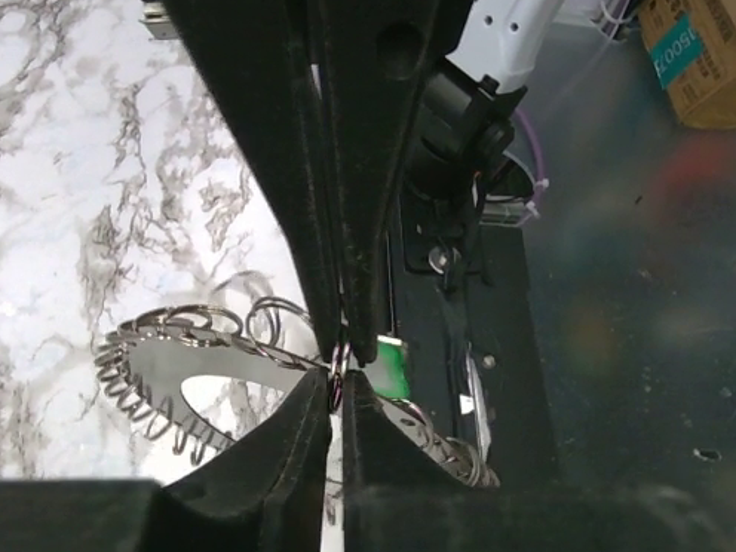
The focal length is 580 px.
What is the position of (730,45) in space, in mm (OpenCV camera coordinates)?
(362, -230, 592)

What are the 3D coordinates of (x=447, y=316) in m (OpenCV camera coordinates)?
(0.068, 0.035, 0.498)

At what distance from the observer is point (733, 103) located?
630 mm

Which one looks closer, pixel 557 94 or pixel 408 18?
pixel 408 18

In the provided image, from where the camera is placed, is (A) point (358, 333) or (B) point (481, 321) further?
(B) point (481, 321)

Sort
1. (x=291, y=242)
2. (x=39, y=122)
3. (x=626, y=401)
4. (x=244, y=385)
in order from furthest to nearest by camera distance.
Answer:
(x=39, y=122) → (x=626, y=401) → (x=244, y=385) → (x=291, y=242)

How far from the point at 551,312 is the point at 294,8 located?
1.526 ft

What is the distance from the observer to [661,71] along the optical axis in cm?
68.7

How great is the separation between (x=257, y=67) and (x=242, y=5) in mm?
10

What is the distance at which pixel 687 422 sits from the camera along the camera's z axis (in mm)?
487

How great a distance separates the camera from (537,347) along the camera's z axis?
497 millimetres

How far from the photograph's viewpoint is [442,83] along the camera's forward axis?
1.418 feet

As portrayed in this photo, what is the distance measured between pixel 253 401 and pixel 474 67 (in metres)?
0.290

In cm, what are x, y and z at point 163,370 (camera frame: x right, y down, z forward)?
(-5.7, 2.6, 16.1)

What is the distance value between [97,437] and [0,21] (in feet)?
1.422

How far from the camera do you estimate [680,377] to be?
50.7cm

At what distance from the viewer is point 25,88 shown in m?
0.537

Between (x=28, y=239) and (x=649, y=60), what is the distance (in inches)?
27.61

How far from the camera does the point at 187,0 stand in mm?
88

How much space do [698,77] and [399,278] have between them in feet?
1.349

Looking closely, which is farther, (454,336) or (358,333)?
(454,336)

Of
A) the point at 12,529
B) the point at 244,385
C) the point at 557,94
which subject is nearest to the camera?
the point at 12,529

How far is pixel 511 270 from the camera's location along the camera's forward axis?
1.740 ft
